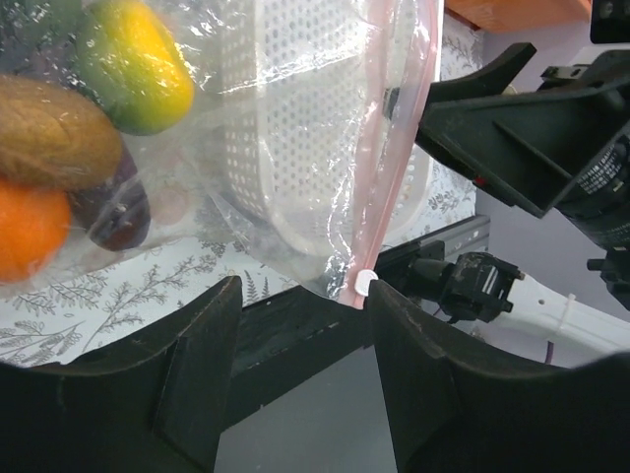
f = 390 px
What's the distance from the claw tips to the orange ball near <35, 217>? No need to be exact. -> That's about 14cm.
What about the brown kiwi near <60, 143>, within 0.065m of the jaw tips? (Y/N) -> N
